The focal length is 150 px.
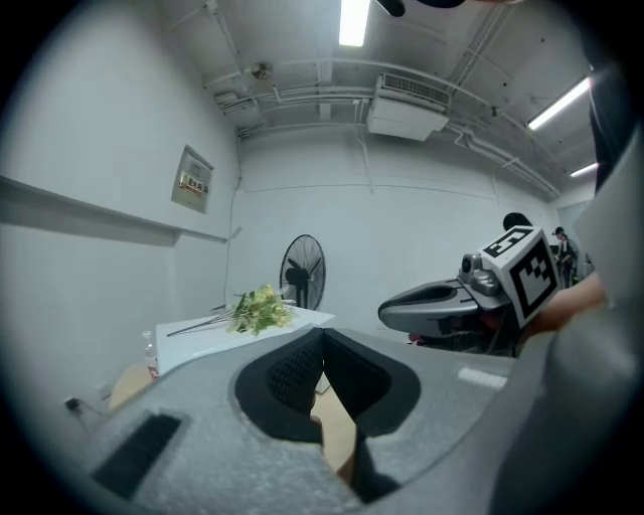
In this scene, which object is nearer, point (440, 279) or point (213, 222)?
point (213, 222)

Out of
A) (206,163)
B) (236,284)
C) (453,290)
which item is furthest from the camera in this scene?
(236,284)

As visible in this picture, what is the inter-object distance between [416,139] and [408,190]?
0.820m

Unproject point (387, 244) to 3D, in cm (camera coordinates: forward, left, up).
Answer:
(175.1, -80.1, 11.0)

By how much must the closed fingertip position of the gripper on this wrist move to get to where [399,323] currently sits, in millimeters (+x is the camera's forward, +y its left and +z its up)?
(33, -75, -21)

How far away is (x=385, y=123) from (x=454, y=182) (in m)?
1.380

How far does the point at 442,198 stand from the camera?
1.757 meters

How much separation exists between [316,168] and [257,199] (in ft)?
2.844

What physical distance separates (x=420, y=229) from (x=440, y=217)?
0.400 meters

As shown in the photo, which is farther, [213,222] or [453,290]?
[213,222]

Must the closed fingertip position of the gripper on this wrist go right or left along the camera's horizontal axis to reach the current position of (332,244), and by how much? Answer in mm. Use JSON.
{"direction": "right", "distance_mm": 120}

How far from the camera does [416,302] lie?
14.9 cm

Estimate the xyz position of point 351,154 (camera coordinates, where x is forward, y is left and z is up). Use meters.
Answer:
(1.820, -0.406, 1.348)

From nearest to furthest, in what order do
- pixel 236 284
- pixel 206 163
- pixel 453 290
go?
pixel 453 290, pixel 206 163, pixel 236 284

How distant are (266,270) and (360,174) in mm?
1691

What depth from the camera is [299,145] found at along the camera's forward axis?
1839mm

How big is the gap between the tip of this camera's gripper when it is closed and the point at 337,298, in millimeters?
1695

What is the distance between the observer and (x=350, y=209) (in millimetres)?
1789

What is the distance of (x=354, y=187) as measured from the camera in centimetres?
180.3

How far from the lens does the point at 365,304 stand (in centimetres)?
172.2

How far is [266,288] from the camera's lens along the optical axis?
0.425 m

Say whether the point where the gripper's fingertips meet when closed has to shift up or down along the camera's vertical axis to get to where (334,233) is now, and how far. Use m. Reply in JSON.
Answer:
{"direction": "up", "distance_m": 0.292}

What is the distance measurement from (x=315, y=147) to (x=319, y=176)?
0.476 meters

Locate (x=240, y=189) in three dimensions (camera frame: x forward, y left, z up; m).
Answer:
(1.804, 1.075, 0.861)

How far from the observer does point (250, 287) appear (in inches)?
67.37

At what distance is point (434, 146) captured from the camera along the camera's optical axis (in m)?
1.787

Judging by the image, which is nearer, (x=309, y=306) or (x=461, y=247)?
(x=309, y=306)
